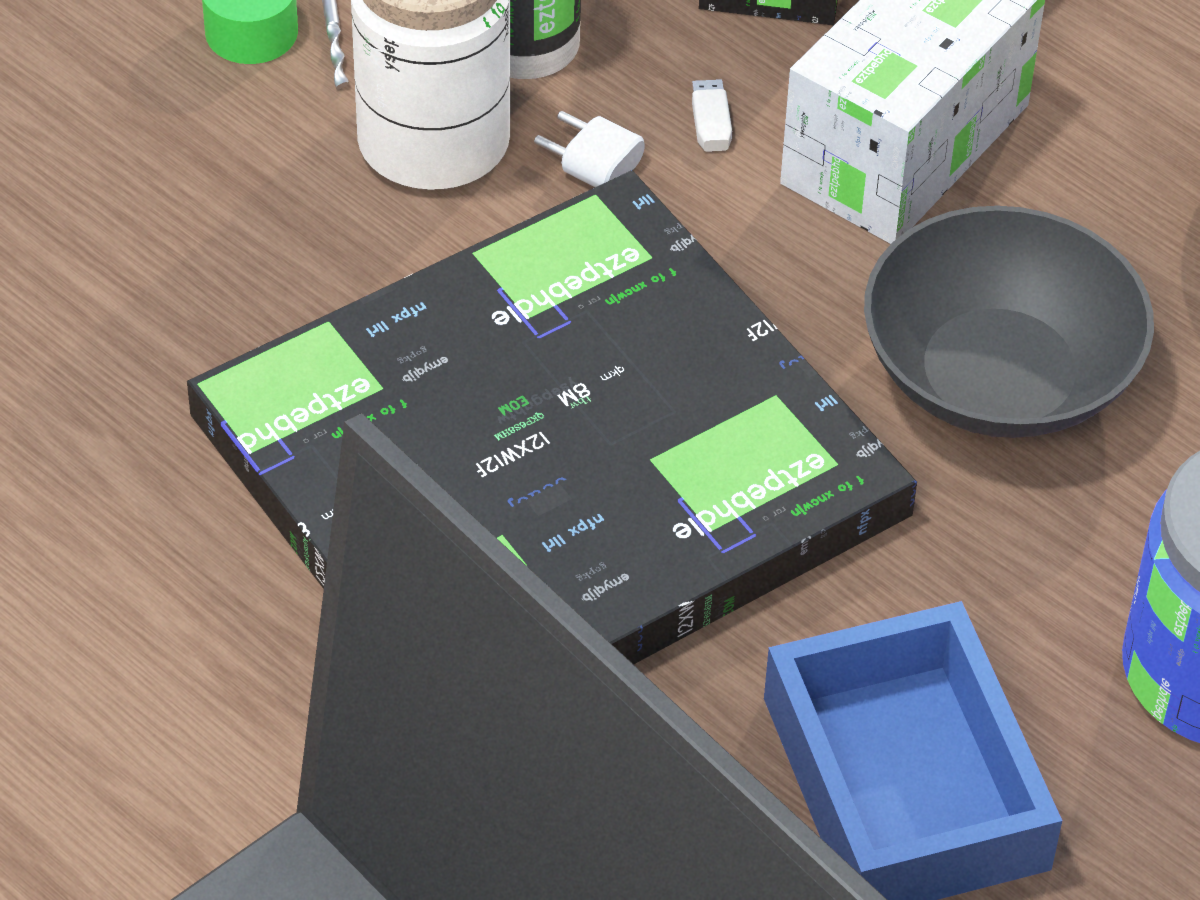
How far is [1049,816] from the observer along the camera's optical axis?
140.3cm

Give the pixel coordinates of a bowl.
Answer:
(1008, 320)

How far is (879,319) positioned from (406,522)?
368mm

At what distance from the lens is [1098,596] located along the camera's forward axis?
151.5cm

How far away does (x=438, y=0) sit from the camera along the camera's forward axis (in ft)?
5.137

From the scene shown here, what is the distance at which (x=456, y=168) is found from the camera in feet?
5.376

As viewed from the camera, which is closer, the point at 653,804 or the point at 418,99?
the point at 653,804

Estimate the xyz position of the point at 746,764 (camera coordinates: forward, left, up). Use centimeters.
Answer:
(145.8, -5.9, -12.7)

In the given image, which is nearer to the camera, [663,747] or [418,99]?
[663,747]

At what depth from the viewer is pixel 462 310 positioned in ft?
5.170

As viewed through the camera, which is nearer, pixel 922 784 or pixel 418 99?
pixel 922 784

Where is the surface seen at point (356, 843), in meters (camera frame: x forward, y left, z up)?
(1.399, 0.095, -0.153)

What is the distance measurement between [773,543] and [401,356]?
7.36 inches

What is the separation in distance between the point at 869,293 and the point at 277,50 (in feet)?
1.068

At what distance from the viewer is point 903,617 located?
1.462m

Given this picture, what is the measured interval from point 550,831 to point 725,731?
0.654ft

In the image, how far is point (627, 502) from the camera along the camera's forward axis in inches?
59.46

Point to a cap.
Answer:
(250, 28)

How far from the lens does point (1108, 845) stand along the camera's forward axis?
4.715 ft
